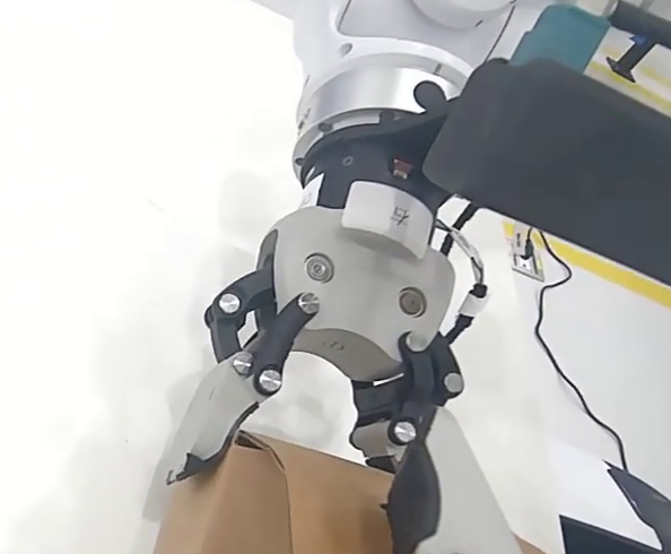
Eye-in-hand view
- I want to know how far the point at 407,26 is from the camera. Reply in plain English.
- From the lens, the point at 407,26 is about 10.4 inches away.
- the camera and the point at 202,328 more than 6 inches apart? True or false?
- true
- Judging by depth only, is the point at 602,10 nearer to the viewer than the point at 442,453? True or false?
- false
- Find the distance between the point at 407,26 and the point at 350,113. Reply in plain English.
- The estimated distance from the point at 350,113 to the point at 407,26 is 2.0 inches.
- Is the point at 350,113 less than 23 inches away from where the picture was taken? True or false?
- true
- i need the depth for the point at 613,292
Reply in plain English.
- Relative to the camera, the point at 613,292 sits at a depth of 75.7 inches.
